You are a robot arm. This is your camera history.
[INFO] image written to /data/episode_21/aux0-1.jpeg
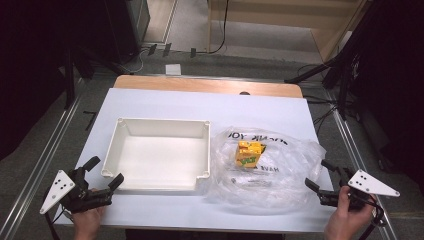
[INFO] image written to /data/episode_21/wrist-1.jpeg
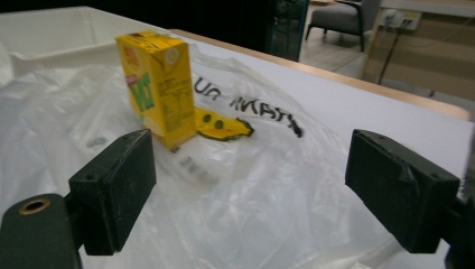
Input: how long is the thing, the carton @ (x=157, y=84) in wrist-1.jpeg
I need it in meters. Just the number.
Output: 0.117
